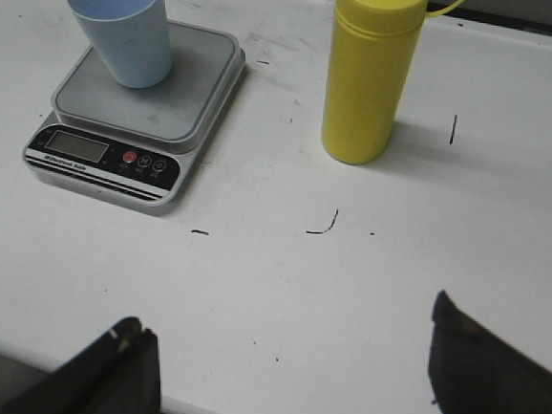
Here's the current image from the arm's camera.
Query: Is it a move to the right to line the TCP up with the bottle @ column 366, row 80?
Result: yes
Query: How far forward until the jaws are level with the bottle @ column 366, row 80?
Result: The bottle @ column 366, row 80 is 25.7 cm ahead.
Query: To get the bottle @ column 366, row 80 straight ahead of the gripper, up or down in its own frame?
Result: It's up.
